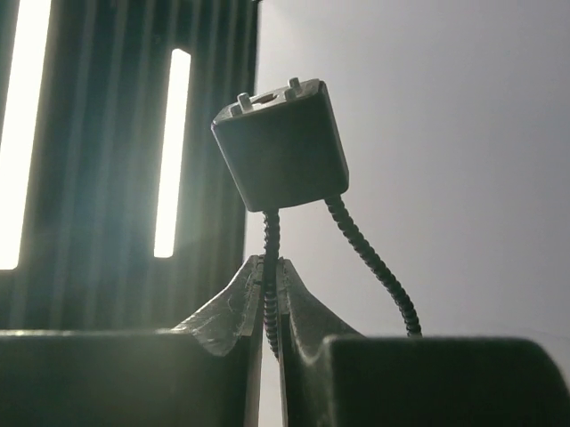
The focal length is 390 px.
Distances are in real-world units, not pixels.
Operator: Measure how far pixel 394,181 and pixel 555,235 are from each other.
Robot: 28 centimeters
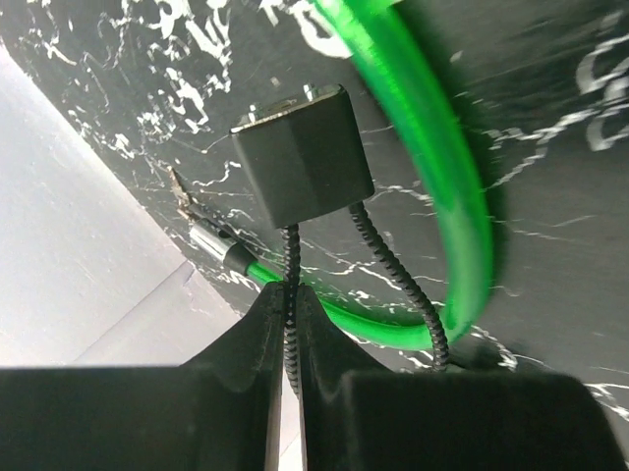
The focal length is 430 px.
Operator: Measure how far pixel 270,322 and pixel 277,36 are from each other.
Robot: 9 centimeters
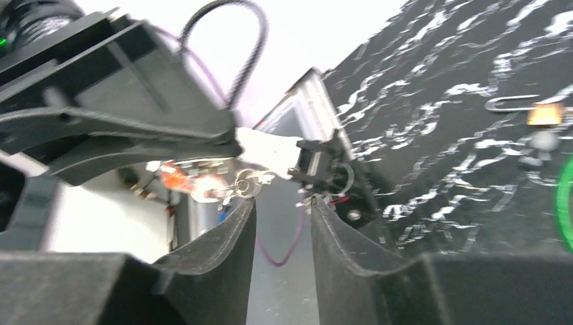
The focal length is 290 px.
Operator: Measure how far pixel 21,61 and pixel 209,128 are from each other.
Robot: 10 centimeters
